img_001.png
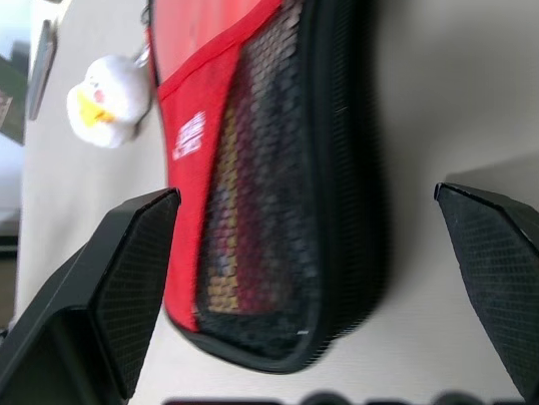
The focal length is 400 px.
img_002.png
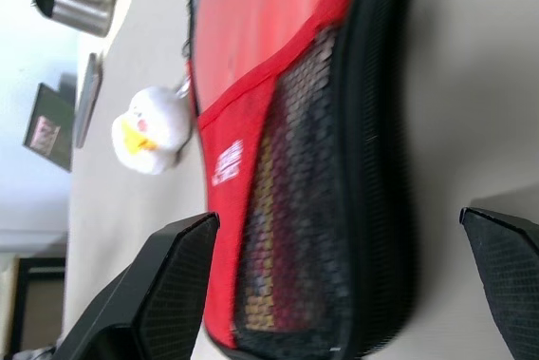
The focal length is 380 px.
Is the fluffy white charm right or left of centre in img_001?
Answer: left
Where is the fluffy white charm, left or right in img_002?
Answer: left
